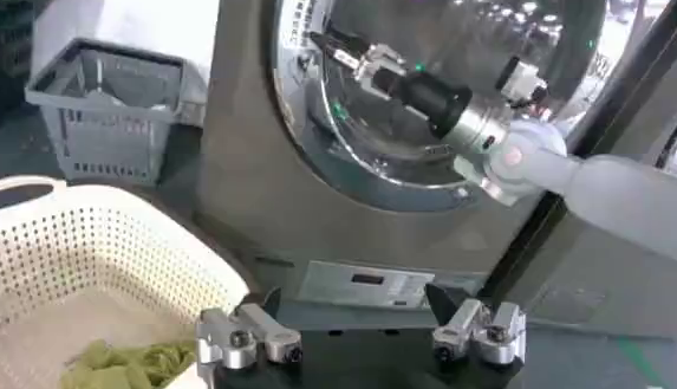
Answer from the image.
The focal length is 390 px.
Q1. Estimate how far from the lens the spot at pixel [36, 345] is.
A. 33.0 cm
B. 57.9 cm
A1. B

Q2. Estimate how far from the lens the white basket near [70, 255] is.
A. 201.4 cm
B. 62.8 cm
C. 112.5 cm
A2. B

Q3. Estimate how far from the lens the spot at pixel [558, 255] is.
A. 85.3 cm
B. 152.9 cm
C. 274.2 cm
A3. A

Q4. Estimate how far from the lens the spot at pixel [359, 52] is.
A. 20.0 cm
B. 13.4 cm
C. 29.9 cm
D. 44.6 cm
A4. D

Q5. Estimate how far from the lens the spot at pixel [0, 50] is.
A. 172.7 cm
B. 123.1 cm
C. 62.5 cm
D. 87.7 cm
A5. D

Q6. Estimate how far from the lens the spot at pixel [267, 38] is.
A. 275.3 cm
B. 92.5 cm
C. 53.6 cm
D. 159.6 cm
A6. C

